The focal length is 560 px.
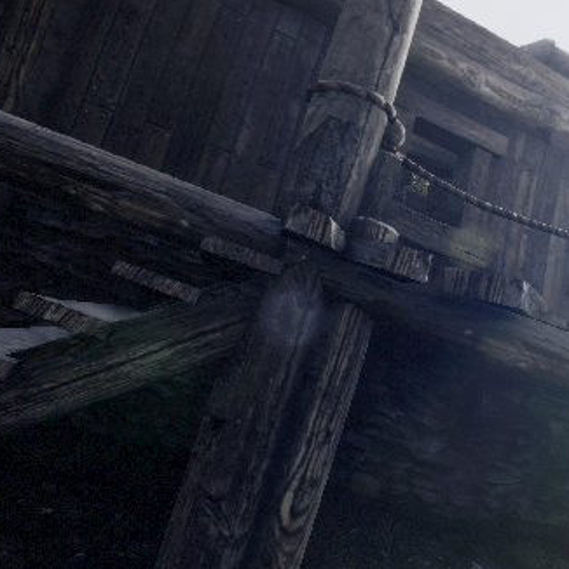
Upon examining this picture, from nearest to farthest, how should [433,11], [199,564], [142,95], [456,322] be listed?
[199,564]
[456,322]
[142,95]
[433,11]

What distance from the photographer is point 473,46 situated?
5533 mm

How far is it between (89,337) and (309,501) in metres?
1.25

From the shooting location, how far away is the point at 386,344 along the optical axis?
513 cm

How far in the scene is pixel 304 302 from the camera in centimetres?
270

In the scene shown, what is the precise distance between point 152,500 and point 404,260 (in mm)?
2784

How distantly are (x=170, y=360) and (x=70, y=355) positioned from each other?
0.40 meters

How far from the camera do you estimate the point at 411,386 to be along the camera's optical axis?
17.0 ft

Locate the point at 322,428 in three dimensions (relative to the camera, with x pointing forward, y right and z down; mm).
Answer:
(2711, 201, 693)

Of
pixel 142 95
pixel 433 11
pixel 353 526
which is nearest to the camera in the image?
pixel 353 526

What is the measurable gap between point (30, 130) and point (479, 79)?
14.3 feet

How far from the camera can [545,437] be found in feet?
12.8

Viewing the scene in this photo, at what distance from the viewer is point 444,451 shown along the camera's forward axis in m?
5.18

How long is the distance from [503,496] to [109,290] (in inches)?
162

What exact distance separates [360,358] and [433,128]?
138 inches

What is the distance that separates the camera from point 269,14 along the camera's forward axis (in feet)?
17.2

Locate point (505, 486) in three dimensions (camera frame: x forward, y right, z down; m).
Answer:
(5.25, 2.21, 2.01)

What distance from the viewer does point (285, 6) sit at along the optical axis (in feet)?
17.3

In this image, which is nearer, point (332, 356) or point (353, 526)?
point (332, 356)

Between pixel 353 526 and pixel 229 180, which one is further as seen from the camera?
pixel 229 180

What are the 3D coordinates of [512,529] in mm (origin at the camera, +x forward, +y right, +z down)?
(5246, 2275, 2446)

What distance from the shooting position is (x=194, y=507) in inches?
103

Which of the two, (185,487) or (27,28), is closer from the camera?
(185,487)
